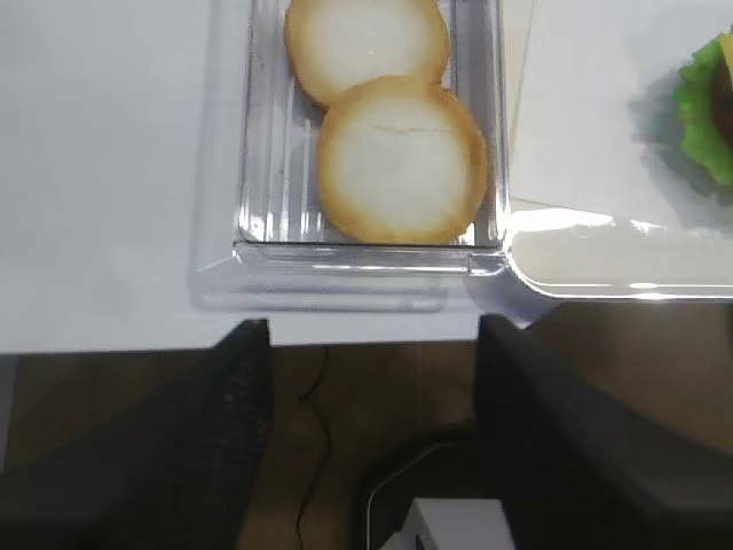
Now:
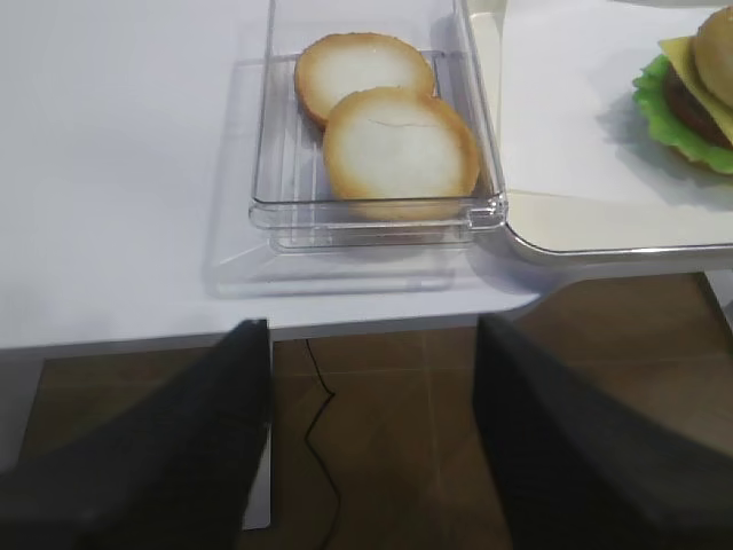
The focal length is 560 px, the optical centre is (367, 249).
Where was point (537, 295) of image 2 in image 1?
[529, 324]
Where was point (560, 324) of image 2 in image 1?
hidden
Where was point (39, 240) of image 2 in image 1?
[11, 227]
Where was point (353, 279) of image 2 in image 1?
[343, 295]
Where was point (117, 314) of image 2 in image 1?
[102, 321]
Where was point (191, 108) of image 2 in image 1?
[167, 59]
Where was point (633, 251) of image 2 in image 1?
[635, 294]
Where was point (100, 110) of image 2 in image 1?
[61, 55]
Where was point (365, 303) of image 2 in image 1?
[355, 323]
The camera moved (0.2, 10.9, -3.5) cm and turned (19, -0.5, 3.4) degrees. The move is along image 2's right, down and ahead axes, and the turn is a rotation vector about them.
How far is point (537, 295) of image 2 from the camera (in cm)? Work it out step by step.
Match in image 1: (529, 324)
Lens distortion: small
Corrected for the turn = (529, 324) rotated by (-19, 0.5, -3.4) degrees = (562, 519)
Parallax in y = 519 − 295 = 224 px
Pixels from centre = 519 − 249 = 270 px
Depth = (focal length × move down − pixels from centre × move ahead) / parallax = (560 × 10.9 − 270 × (-3.5)) / 224 = (6104 − (-945)) / 224 = 7049 / 224 = 31.5 cm
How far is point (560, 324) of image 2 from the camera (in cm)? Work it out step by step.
Match in image 1: hidden, so can't triangulate
Estimated depth ≈ 122.2 cm
